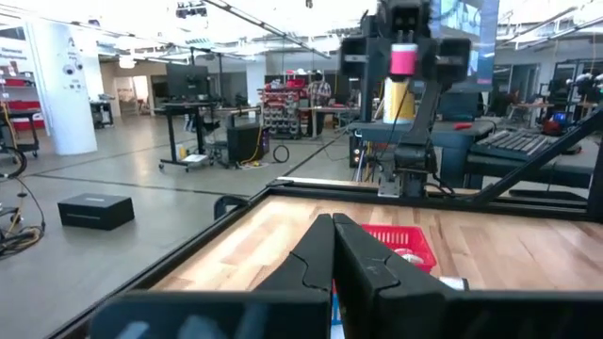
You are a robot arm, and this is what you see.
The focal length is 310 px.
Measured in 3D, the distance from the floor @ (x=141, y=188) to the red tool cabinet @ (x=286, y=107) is 9.1 ft.
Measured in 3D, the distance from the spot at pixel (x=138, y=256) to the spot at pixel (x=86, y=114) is 12.4 ft.
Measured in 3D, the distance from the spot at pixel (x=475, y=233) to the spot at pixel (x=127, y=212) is 9.3 ft.
